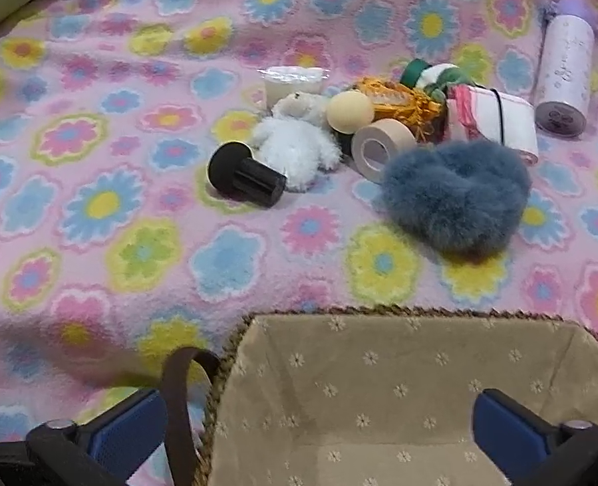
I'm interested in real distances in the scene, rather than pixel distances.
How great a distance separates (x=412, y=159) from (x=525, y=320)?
0.432 feet

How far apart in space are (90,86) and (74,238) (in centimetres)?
22.1

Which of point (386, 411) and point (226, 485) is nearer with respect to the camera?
point (226, 485)

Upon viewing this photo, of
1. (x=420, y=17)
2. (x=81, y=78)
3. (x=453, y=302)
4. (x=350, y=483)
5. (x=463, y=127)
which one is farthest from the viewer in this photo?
(x=420, y=17)

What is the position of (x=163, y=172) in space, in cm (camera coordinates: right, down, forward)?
(-10.6, -5.6, 37.6)

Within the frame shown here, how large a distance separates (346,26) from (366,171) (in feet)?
0.76

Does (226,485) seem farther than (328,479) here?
No

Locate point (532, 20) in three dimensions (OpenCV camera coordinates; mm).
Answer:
(284, -281, 522)

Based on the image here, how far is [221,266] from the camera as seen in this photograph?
316 millimetres

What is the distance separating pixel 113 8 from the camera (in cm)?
53.5

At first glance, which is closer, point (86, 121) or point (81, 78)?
point (86, 121)

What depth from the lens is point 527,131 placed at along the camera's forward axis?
1.252 feet

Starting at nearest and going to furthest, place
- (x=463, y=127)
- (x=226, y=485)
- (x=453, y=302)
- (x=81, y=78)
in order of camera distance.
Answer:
(x=226, y=485), (x=453, y=302), (x=463, y=127), (x=81, y=78)

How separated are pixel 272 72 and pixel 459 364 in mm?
283

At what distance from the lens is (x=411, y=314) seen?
0.986 feet

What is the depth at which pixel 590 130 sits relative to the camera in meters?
0.49

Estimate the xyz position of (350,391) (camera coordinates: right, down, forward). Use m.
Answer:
(0.032, 0.095, 0.306)

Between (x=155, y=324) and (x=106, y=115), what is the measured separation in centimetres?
23.7

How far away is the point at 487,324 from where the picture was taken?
0.964ft

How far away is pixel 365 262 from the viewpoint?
1.043 feet

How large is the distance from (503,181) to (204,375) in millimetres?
229

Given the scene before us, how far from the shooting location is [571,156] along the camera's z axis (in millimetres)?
450

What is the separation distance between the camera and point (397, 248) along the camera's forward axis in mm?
325
